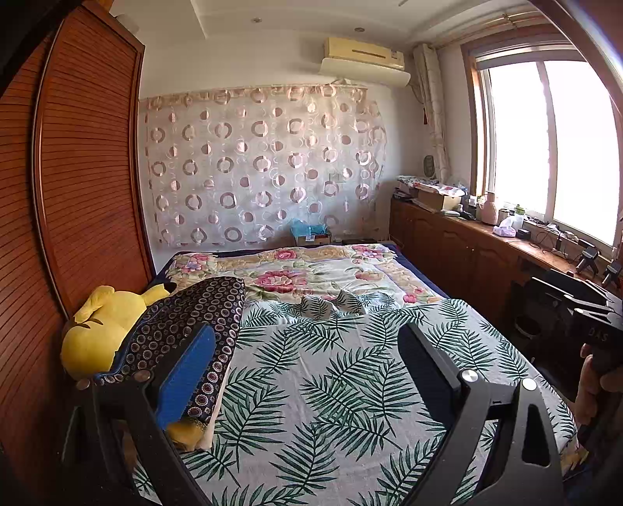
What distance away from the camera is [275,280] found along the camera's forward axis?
117.8 cm

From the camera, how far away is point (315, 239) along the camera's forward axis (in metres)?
2.01

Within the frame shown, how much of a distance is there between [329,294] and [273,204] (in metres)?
1.27

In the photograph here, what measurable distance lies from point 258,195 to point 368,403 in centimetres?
195.8

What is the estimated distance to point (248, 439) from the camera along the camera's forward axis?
240mm

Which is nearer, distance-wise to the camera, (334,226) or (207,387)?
(207,387)

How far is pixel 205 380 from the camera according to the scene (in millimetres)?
261

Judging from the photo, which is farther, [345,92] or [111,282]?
[345,92]

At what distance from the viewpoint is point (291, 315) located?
867mm

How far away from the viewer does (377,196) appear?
2.22m

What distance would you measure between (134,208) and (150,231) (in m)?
1.10

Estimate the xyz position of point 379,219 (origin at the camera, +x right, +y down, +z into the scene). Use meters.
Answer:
(0.740, -0.424, 2.302)

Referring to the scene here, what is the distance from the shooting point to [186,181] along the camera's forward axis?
183.4 centimetres

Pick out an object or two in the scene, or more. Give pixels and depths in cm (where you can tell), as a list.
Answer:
- yellow plush toy (97, 335)
- palm-leaf sheet (331, 389): 32.1 cm
- wardrobe (78, 175)

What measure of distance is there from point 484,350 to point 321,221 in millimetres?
1947

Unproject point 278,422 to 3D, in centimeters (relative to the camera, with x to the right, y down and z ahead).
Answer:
(-3.6, 21.4, 26.9)

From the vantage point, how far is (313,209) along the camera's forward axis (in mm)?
2159
